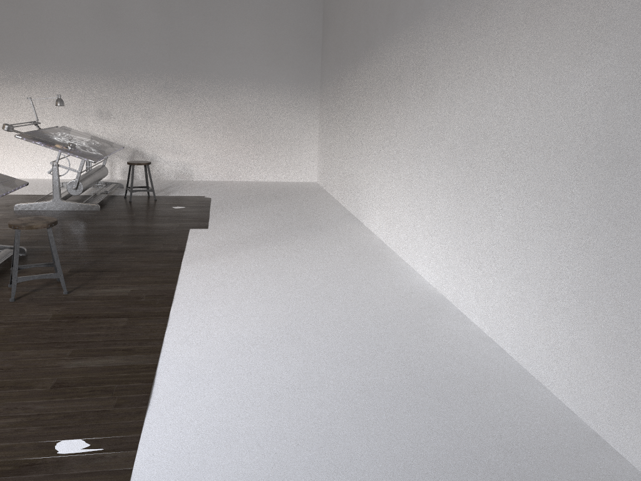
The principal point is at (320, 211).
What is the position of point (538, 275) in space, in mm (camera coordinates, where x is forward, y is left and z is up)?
(2989, -1176, -343)

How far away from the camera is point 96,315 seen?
11.9ft

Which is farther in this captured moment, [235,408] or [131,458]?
[235,408]

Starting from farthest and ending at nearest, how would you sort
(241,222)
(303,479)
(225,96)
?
(225,96) → (241,222) → (303,479)

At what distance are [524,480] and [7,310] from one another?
325 centimetres

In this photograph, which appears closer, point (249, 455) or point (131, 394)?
point (249, 455)

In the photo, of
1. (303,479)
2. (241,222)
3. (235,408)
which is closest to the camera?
(303,479)

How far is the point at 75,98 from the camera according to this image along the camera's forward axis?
897 centimetres

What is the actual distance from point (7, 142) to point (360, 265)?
6890 mm

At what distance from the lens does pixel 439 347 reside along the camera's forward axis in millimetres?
3344

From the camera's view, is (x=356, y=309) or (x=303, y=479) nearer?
(x=303, y=479)

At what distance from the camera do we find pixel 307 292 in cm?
421

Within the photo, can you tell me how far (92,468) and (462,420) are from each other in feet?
5.27

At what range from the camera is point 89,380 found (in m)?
2.81

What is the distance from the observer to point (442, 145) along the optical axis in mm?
4285

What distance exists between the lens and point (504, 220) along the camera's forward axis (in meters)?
3.36

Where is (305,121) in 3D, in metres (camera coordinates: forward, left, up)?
(9.69, 0.26, 1.58)

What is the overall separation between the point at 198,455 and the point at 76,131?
7.06m

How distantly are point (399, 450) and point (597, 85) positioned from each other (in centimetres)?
185

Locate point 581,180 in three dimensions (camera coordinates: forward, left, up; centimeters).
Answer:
(263, -124, 15)

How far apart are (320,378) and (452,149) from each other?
204cm

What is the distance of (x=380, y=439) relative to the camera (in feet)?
7.91

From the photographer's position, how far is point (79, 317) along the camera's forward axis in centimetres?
359
